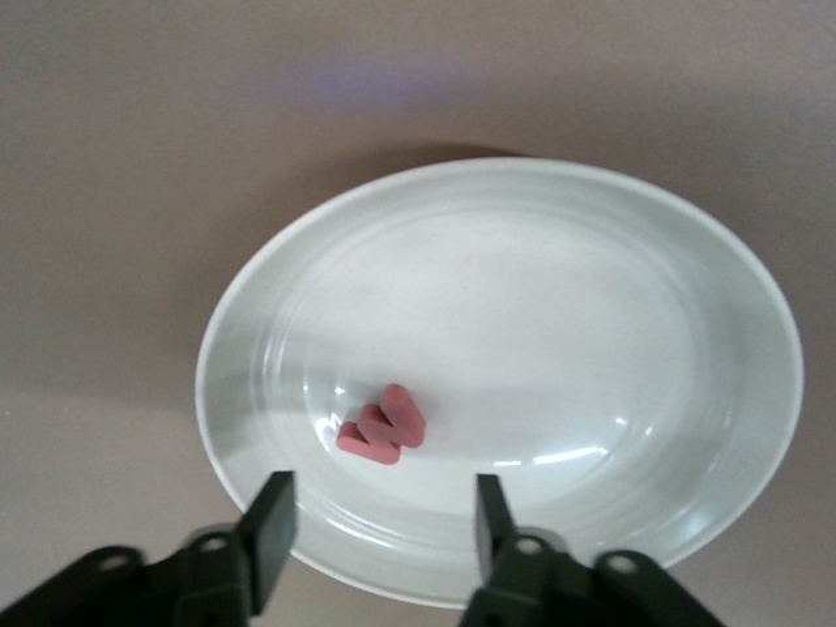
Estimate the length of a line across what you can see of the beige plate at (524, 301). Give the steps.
Real size ≈ 18.7 cm
Edge pixels: (202, 437), (791, 316)
Size in pixels = √((791 - 202)² + (437 - 316)²) = 601 px
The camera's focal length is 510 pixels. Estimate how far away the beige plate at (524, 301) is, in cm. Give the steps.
Depth = focal length · real size / size in pixels = 510 · 18.7 / 601 = 15.9 cm
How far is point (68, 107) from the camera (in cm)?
14.4
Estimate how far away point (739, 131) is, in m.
0.140
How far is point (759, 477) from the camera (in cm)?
17.4
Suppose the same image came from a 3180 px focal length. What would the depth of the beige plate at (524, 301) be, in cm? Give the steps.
Depth = focal length · real size / size in pixels = 3180 · 18.7 / 601 = 98.9 cm
